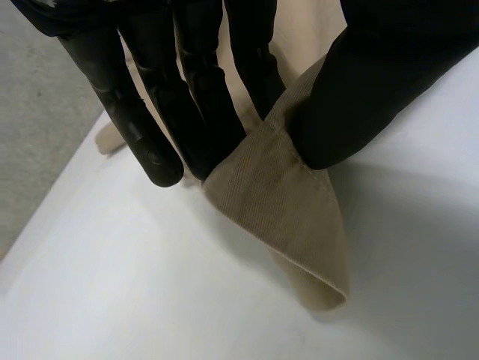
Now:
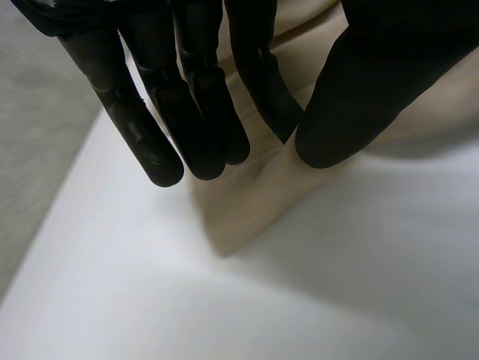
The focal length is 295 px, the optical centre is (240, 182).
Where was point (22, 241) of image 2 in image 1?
[88, 121]
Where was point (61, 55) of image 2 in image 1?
out of view
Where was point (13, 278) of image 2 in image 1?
[79, 146]
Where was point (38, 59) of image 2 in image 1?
out of view
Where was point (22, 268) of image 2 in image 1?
[85, 139]
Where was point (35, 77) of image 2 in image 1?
out of view
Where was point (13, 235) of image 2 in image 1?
[82, 114]
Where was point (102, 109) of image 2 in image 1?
hidden
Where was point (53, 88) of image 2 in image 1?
out of view
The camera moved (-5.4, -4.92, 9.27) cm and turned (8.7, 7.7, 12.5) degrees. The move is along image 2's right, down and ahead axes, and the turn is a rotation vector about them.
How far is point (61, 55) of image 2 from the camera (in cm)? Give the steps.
Match in image 1: out of view, so can't triangulate
Depth ≈ 47.1 cm
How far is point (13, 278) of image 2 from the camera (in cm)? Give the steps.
Match in image 1: (79, 146)
Lens distortion: small
Corrected for the turn = (79, 146) rotated by (-8.7, -7.7, -12.5) degrees = (23, 233)
Shift in y = 233 − 278 = -45 px
Pixels from centre = 233 − 182 = 51 px
Depth = (focal length × move down − pixels from centre × move ahead) / shift = (295 × (-4.92) − 51 × 9.27) / (-45) = (-1451.4 − 472.77) / (-45) = -1924.17 / (-45) = 42.8 cm
